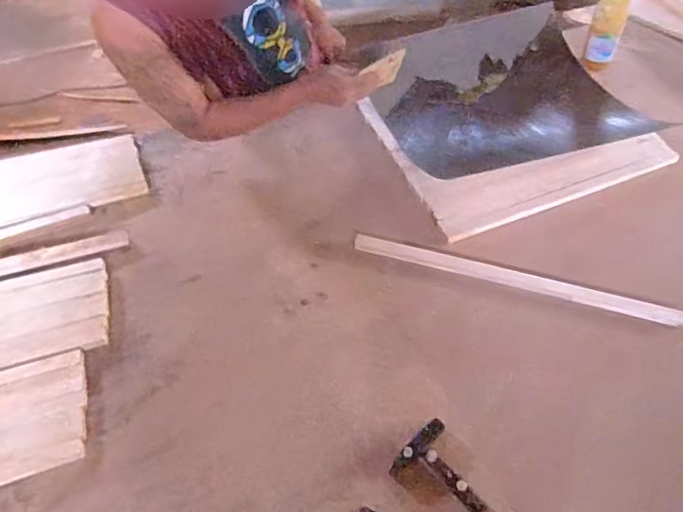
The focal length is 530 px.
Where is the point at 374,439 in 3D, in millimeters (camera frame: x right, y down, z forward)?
(50, 262, 786)

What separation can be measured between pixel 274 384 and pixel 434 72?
833mm

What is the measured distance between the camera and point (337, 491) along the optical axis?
74.1 centimetres

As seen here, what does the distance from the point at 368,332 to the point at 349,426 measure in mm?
162

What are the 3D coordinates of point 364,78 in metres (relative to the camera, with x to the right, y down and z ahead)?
(0.048, -0.365, 1.071)

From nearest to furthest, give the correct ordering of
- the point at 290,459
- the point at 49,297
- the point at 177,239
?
the point at 290,459, the point at 49,297, the point at 177,239

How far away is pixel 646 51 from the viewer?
3.890 feet

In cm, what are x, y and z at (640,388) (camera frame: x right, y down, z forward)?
(41.2, 18.3, 70.5)

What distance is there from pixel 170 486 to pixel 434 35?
1.097 m

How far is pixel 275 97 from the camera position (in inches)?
43.28

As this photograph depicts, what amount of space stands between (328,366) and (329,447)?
0.125 m

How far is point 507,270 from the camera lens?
2.946ft

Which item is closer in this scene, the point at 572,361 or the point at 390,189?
the point at 572,361

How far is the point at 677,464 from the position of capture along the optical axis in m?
0.642

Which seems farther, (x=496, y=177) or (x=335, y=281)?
(x=496, y=177)

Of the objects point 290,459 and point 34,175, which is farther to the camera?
point 34,175

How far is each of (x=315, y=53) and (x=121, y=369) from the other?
0.734m

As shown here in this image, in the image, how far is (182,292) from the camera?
95.7 cm

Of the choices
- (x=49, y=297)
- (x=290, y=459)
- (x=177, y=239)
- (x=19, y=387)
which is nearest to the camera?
(x=290, y=459)

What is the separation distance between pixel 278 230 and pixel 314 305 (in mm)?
187

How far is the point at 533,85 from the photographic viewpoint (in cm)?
119.5

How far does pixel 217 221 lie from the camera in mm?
1059

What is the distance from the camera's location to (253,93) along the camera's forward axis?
1078 mm
